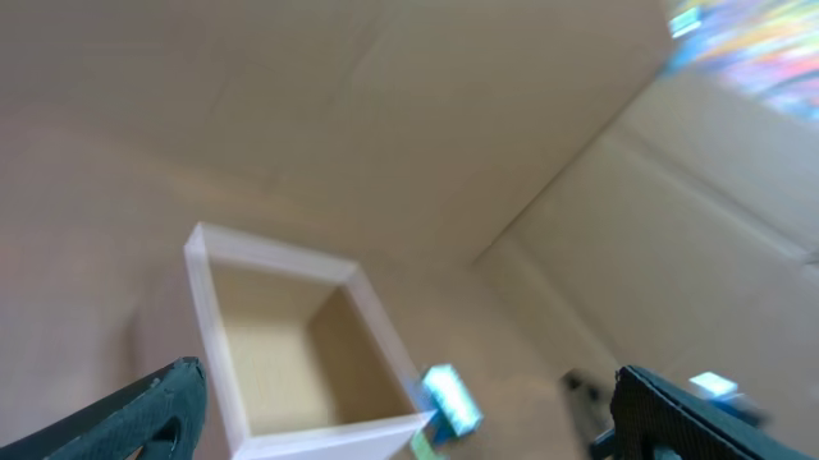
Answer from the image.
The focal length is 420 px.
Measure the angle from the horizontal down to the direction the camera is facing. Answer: about 17°
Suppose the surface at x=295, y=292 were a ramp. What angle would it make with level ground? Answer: about 84°
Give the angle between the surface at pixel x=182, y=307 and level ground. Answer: about 86°
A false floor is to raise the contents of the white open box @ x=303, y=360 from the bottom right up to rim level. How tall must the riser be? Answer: about 4.0 in
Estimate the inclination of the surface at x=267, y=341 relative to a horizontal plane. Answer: about 1°
